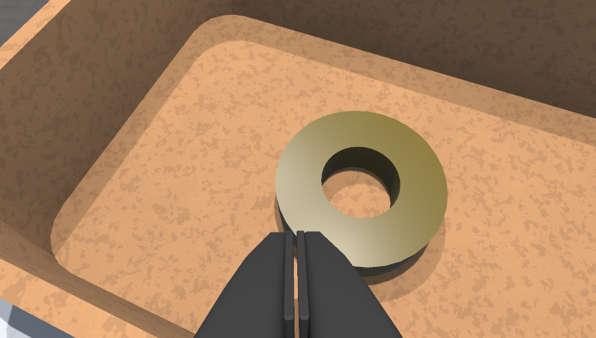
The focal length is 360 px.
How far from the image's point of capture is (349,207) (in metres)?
0.16

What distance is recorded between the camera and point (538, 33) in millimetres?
158

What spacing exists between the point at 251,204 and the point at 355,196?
0.154ft

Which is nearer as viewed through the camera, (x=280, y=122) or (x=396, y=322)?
(x=396, y=322)

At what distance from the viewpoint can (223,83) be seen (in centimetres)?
19.6

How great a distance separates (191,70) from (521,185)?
0.18 m

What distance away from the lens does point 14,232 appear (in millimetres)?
136

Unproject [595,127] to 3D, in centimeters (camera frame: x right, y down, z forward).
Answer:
(14.8, -2.1, 18.0)

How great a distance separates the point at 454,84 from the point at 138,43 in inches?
6.37

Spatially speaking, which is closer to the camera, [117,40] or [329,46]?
[117,40]

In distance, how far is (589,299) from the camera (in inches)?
5.66

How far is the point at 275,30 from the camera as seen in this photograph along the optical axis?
213mm

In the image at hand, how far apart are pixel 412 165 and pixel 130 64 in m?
0.14

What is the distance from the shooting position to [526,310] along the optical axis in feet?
0.47

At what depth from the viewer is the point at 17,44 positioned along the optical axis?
12.5 centimetres

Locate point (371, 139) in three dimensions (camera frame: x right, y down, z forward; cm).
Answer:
(3.2, -1.3, 15.6)

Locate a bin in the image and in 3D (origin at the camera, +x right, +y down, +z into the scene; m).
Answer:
(211, 117), at (-0.044, -0.026, 0.186)

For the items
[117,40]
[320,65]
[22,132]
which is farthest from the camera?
[320,65]
